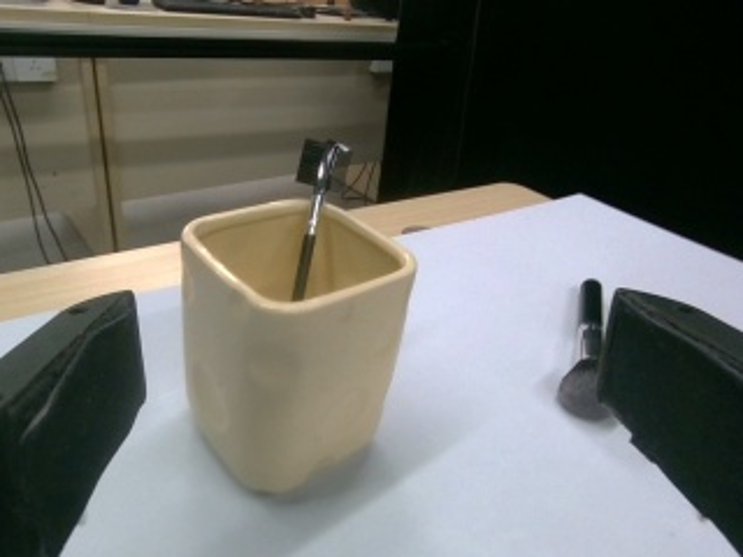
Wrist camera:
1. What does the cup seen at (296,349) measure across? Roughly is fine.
~4in.
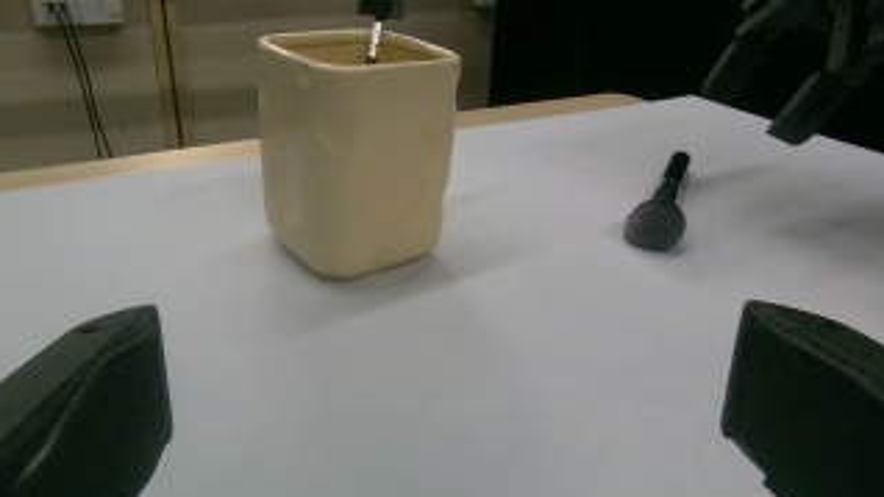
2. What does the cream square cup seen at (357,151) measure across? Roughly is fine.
~4in.
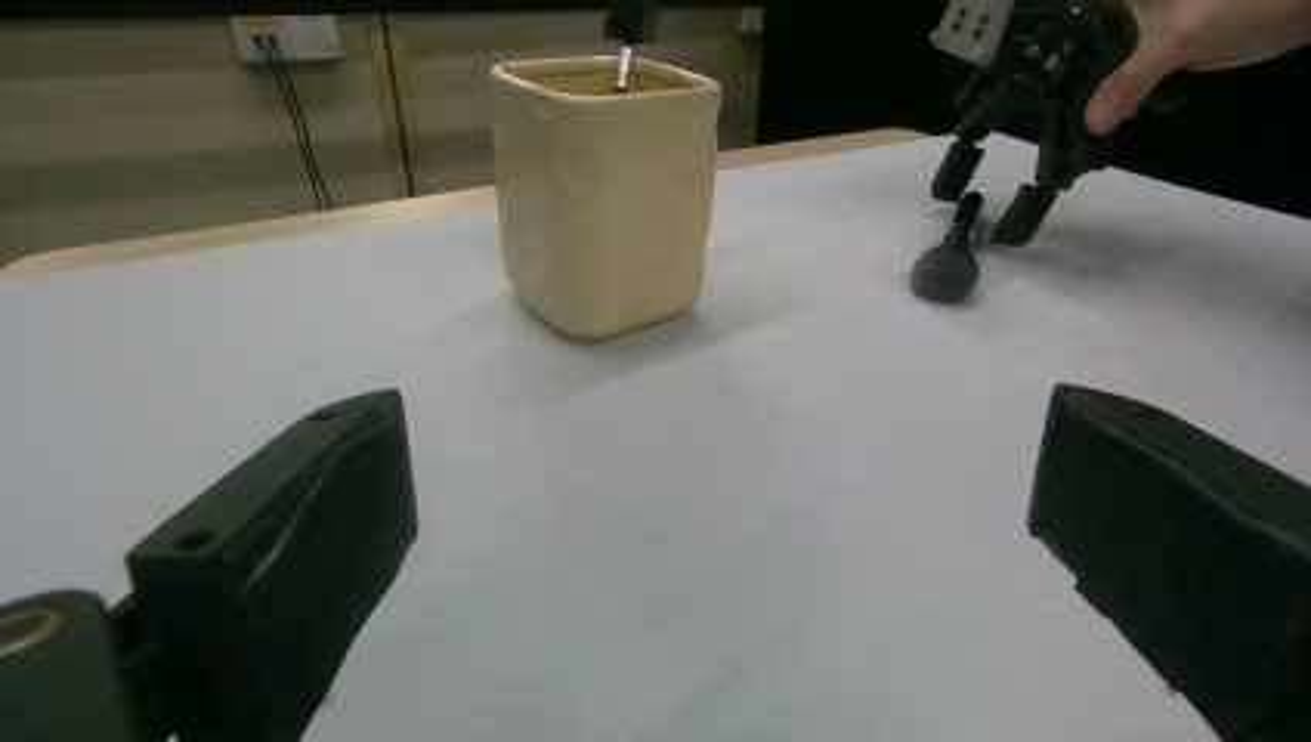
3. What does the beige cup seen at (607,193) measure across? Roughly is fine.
~4in.
